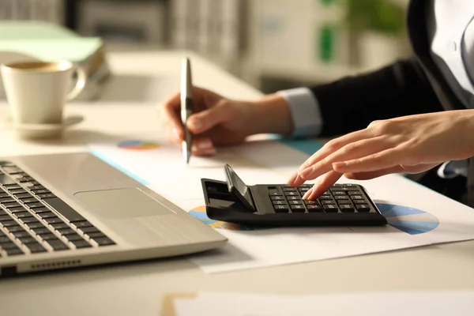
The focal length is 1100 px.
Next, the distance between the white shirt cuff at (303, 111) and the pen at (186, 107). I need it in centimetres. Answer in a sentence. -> The distance separating the white shirt cuff at (303, 111) and the pen at (186, 107) is roughly 17 centimetres.
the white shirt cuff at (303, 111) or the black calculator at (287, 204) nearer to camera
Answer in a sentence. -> Of the white shirt cuff at (303, 111) and the black calculator at (287, 204), the lower depth value goes to the black calculator.
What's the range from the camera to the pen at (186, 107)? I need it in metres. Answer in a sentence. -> The camera is separated from the pen at (186, 107) by 1.30 metres.
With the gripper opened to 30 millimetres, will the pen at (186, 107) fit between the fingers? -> yes
